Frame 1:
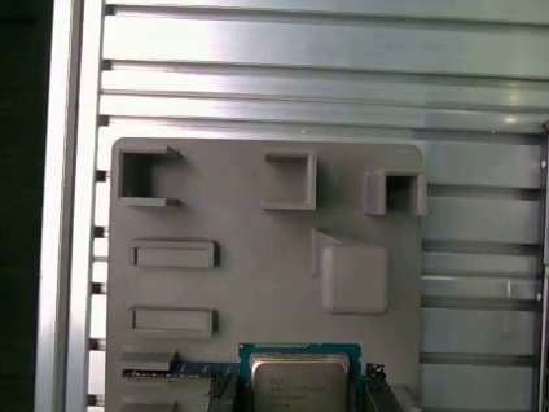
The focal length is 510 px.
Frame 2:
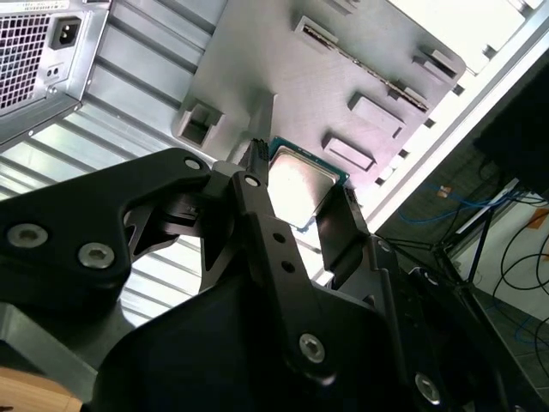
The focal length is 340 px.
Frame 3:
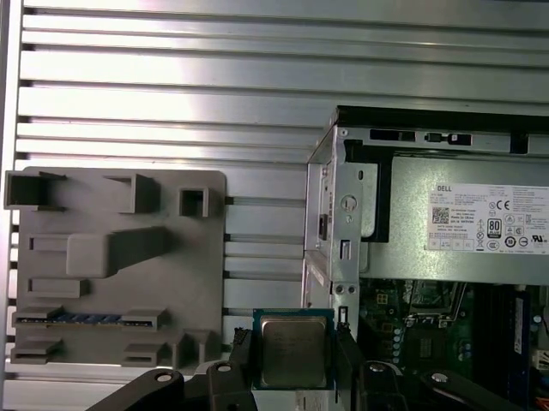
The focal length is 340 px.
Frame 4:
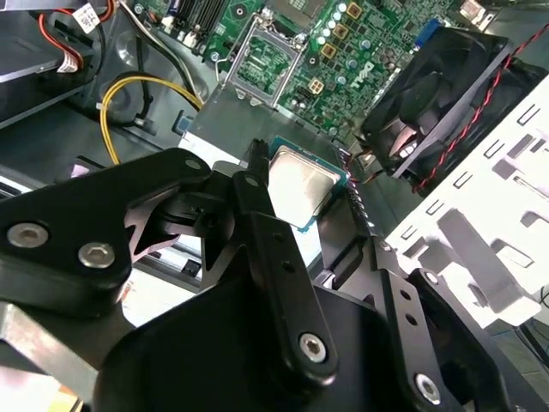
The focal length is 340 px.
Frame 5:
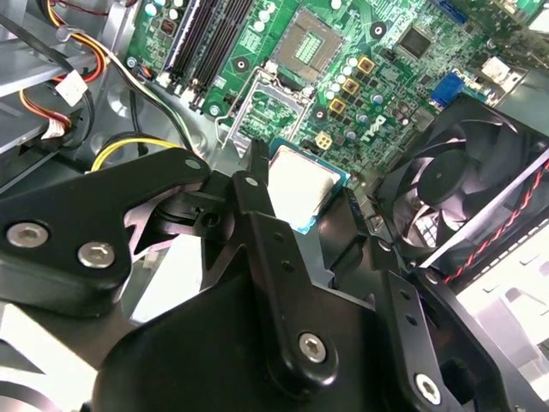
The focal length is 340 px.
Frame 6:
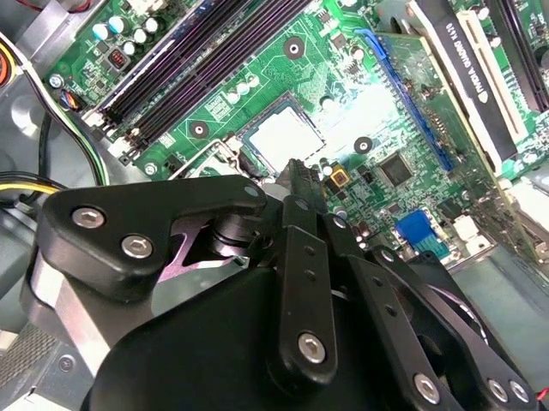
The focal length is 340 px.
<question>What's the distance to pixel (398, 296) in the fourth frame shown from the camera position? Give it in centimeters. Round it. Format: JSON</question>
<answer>{"estimate_cm": 9}</answer>
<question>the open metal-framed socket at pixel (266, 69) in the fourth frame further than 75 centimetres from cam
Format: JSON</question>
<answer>{"estimate": false}</answer>
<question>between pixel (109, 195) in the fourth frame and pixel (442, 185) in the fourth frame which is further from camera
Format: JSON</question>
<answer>{"estimate": "pixel (442, 185) in the fourth frame"}</answer>
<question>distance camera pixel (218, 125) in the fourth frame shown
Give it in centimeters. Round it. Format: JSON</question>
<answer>{"estimate_cm": 23}</answer>
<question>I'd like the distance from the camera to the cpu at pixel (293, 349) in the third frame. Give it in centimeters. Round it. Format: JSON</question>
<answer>{"estimate_cm": 15}</answer>
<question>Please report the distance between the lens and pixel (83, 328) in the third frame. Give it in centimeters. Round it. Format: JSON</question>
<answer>{"estimate_cm": 36}</answer>
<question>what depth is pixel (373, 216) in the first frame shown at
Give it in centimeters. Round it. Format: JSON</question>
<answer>{"estimate_cm": 36}</answer>
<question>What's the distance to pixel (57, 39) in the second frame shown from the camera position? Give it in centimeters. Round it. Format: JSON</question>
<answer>{"estimate_cm": 26}</answer>
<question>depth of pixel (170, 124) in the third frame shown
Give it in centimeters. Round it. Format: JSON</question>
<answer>{"estimate_cm": 37}</answer>
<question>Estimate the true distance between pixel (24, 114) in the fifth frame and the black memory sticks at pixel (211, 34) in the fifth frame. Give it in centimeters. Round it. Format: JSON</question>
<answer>{"estimate_cm": 14}</answer>
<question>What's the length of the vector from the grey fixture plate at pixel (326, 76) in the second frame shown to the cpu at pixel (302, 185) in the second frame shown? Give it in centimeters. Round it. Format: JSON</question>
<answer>{"estimate_cm": 21}</answer>
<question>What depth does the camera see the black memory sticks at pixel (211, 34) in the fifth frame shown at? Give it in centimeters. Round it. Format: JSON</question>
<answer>{"estimate_cm": 25}</answer>
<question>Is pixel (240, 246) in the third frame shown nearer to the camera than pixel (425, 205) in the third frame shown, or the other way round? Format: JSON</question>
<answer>{"estimate": "pixel (425, 205) in the third frame shown"}</answer>
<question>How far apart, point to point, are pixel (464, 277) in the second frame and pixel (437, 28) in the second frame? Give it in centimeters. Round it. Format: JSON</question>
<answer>{"estimate_cm": 137}</answer>
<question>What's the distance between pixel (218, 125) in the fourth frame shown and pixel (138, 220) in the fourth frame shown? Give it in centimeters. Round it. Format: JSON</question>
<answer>{"estimate_cm": 15}</answer>
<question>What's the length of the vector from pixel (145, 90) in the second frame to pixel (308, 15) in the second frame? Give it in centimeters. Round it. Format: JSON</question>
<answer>{"estimate_cm": 17}</answer>
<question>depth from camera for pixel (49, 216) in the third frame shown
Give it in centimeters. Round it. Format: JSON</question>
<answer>{"estimate_cm": 36}</answer>
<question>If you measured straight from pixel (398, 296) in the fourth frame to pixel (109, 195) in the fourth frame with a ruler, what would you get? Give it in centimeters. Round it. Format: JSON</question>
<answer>{"estimate_cm": 8}</answer>
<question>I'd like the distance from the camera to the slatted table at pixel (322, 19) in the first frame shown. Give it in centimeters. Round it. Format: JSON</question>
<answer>{"estimate_cm": 36}</answer>
